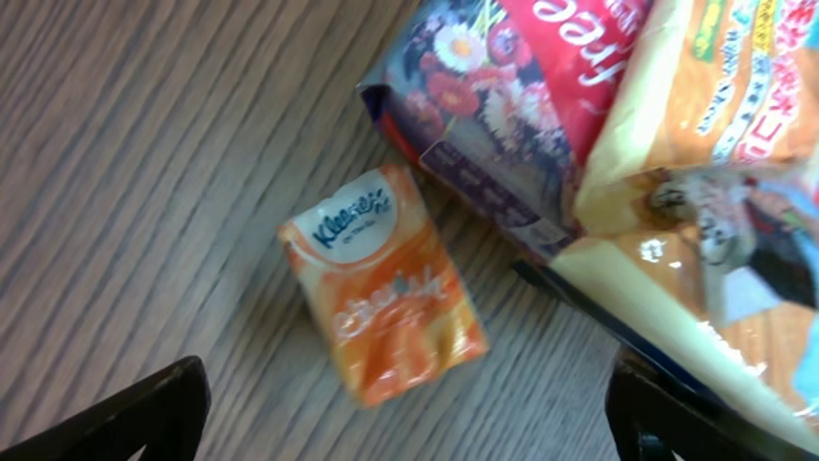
1. how far left-right is the packet at (490, 85) relative to the hand
Tell me briefly.
0.9 inches right.
2. The packet at (490, 85) is how far from the camera? Tell me briefly.
It's roughly 4.6 inches from the lens.
3. To have my jaws aim straight at the packet at (490, 85), which way in my camera view: up or down? Tell me briefly.
Move the hand up.
